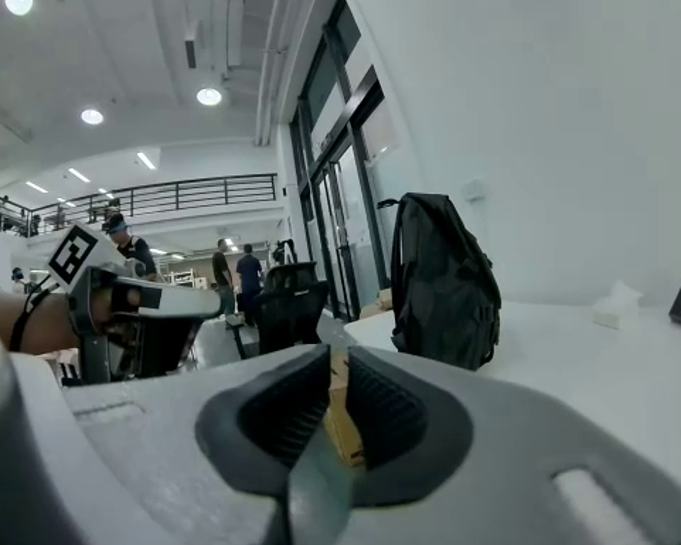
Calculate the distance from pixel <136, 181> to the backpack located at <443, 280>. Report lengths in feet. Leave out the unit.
24
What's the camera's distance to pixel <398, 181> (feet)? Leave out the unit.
6
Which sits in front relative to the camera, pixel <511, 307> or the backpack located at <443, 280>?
backpack located at <443, 280>
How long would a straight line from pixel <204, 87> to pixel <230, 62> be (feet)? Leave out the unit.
3
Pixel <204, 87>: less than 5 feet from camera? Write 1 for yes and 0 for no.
0
